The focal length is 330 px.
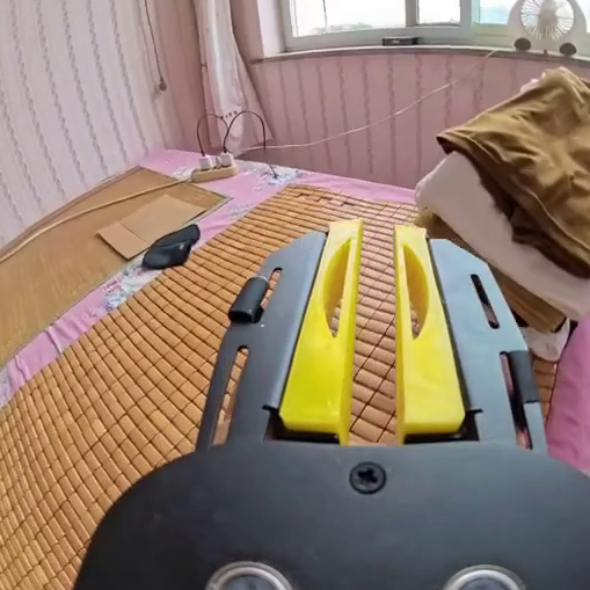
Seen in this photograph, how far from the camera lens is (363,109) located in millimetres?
1271

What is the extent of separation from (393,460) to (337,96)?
157.4 cm

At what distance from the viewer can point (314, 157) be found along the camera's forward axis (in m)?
1.635

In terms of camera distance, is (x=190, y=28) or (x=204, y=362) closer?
(x=204, y=362)

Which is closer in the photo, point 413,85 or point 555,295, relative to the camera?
point 555,295

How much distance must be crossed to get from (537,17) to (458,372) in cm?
127.1

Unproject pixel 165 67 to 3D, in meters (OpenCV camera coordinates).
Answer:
(-0.763, -1.121, 1.411)

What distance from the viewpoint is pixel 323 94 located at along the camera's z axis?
4.425 feet

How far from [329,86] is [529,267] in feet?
4.578

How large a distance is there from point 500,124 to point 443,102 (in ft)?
3.159

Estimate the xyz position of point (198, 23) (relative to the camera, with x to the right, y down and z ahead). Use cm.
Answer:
(-60.2, -133.8, 130.6)

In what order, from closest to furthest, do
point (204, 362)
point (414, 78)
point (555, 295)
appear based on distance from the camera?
point (555, 295), point (204, 362), point (414, 78)

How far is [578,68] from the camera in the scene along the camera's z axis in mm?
591

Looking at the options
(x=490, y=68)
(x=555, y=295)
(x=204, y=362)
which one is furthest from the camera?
(x=490, y=68)

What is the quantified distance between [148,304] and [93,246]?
0.455 m

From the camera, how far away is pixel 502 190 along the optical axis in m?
0.278

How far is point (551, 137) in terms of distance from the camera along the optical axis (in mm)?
273

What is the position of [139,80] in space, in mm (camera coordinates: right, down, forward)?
(-860, -1003, 1357)

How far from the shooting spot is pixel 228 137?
160.3cm

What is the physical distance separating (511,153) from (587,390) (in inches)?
15.05

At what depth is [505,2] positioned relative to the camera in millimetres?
704

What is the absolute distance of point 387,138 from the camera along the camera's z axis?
4.239 feet

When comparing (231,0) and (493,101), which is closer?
(493,101)
